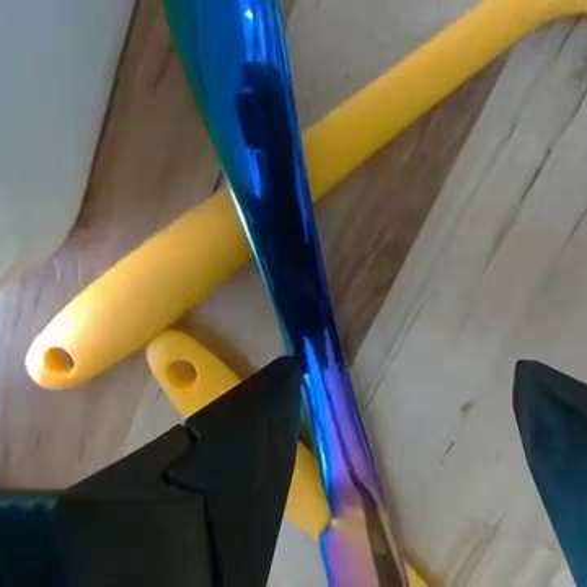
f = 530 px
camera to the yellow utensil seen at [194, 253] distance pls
around 11.7 centimetres
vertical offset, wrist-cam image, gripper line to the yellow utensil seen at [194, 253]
up: 2.5 centimetres
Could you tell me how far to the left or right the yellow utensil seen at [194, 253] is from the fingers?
left: 4.6 centimetres
